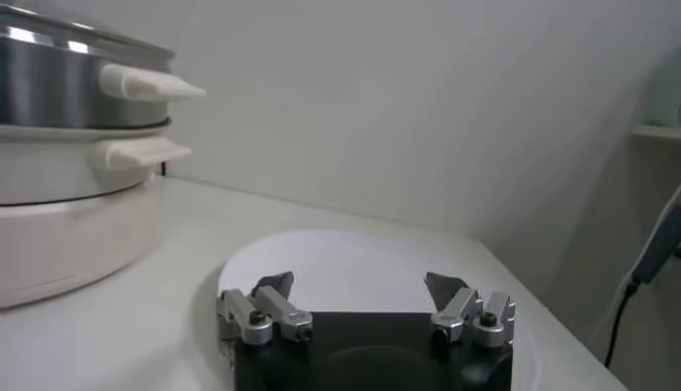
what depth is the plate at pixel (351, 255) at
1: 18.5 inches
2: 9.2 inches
1
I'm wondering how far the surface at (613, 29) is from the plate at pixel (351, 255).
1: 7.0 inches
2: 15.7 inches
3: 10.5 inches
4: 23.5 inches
4
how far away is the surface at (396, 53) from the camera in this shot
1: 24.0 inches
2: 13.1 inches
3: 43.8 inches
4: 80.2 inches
1
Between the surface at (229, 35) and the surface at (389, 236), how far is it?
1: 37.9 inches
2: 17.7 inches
2
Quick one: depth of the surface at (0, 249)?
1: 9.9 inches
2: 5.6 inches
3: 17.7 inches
1
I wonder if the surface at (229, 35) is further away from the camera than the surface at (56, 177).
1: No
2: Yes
2
